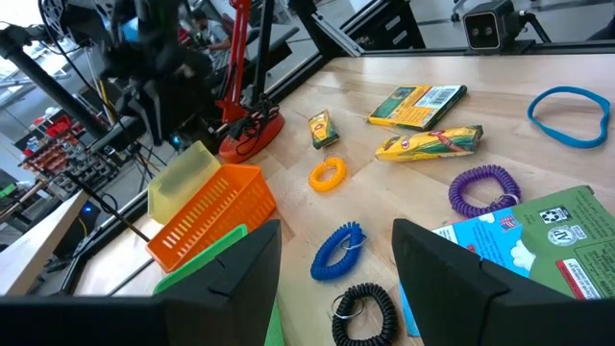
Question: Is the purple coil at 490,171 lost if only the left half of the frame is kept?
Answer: yes

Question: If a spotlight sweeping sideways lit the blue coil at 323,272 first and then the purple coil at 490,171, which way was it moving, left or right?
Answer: right

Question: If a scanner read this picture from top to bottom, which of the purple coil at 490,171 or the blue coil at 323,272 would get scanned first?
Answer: the purple coil

